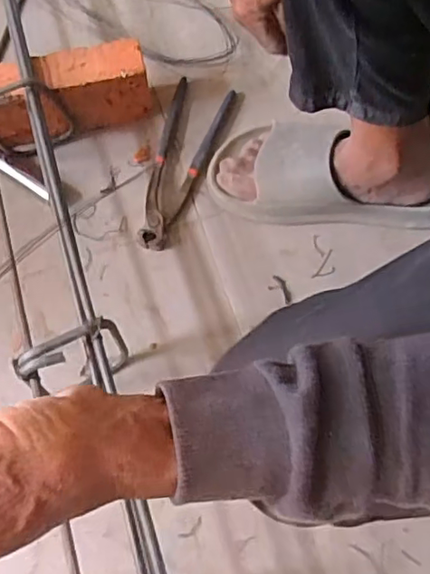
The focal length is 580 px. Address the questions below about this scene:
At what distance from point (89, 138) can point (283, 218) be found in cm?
25.2

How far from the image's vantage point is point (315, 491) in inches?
11.22

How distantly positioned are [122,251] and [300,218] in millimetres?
198

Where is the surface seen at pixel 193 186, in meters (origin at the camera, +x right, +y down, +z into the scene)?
(-0.025, -0.118, 0.658)

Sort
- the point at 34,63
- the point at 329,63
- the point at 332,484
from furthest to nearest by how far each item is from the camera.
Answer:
the point at 34,63 → the point at 329,63 → the point at 332,484

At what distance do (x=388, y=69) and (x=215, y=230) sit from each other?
0.272m

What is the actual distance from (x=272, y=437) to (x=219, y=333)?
336mm

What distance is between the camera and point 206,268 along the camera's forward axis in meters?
0.639

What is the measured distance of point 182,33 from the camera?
709mm

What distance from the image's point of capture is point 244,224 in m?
0.643

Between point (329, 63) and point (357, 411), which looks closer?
point (357, 411)

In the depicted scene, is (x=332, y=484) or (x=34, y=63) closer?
(x=332, y=484)

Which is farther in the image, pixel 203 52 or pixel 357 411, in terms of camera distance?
pixel 203 52

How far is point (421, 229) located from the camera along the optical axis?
63.7cm

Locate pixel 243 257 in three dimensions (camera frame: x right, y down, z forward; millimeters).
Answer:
(30, -37, 641)

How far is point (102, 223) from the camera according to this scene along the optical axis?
25.53 inches

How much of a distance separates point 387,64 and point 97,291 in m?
0.371

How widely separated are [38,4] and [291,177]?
0.439m

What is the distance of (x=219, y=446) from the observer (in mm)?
284

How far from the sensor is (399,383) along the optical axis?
306 mm

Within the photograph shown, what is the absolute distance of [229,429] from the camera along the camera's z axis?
11.38 inches

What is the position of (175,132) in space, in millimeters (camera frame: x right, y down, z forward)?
(-48, -189, 684)

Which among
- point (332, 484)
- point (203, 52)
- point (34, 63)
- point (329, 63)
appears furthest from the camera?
point (203, 52)
